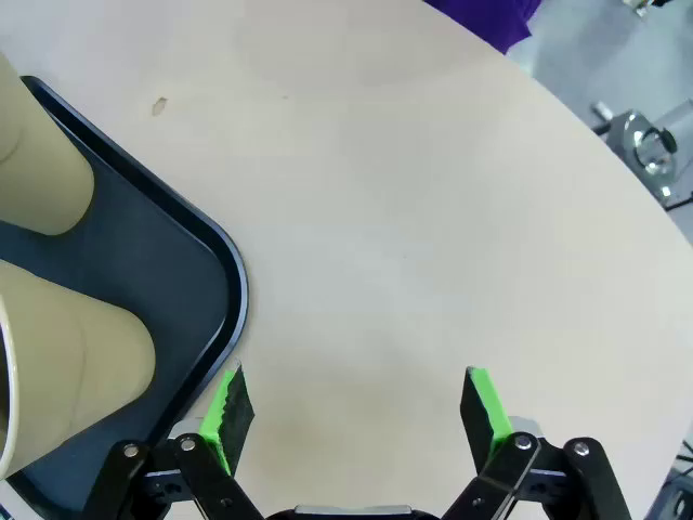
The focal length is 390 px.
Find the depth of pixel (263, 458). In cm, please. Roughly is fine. 23 centimeters
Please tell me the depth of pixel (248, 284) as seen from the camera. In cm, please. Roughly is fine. 25 centimeters
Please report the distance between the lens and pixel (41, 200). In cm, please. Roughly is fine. 18 centimeters
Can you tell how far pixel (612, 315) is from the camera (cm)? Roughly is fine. 28 centimeters
